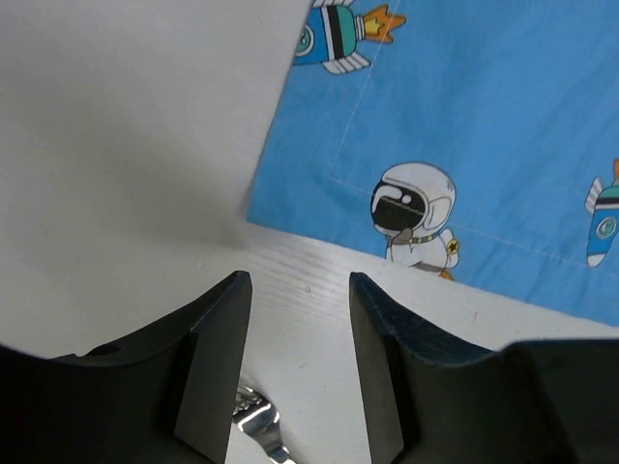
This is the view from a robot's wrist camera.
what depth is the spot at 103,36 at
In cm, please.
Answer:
12.7 cm.
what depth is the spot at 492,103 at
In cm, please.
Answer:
14.9 cm.
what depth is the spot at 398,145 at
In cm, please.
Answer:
15.3 cm.
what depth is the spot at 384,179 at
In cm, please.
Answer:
15.8 cm.
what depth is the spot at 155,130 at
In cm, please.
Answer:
14.1 cm.
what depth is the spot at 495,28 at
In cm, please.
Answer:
13.8 cm.
